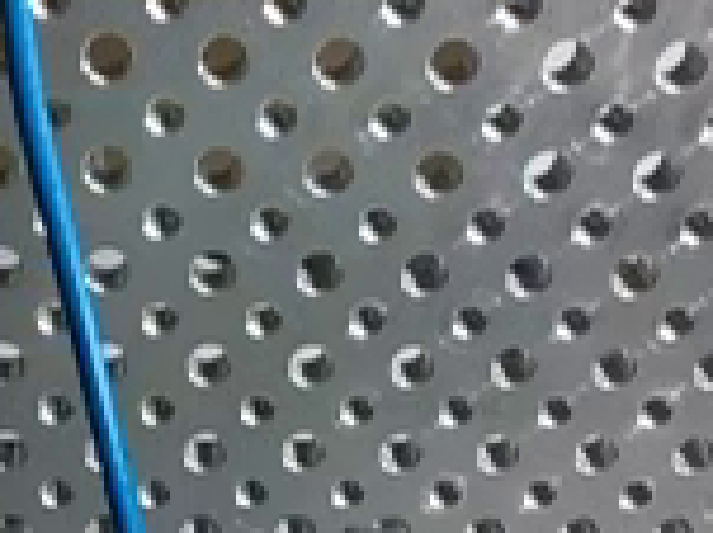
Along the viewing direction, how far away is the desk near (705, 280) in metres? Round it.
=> 0.28 meters
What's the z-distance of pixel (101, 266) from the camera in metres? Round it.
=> 0.27 meters
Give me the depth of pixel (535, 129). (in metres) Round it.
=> 0.26 meters
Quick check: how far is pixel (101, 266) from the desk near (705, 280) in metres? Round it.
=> 0.12 meters
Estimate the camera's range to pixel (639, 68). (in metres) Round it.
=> 0.26 meters
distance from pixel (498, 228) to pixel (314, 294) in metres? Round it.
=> 0.04 meters
